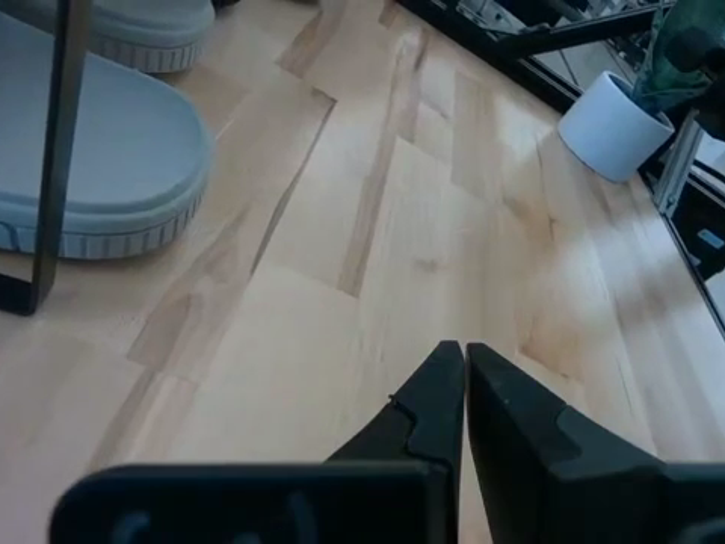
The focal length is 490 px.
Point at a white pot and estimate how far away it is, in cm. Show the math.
Pixel: (612, 133)
Edges: (579, 98), (645, 157)
Size in the image = √((645 - 579)² + (157 - 98)²) = 89 px
True size ≈ 9.1 cm
Depth = focal length × true size / size in the image = 490 × 9.1 / 89 = 50.1 cm
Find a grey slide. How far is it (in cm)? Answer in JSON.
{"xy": [141, 144], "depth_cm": 15.8}
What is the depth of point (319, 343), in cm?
18.1
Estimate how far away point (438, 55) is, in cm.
47.2
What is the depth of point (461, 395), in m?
0.079
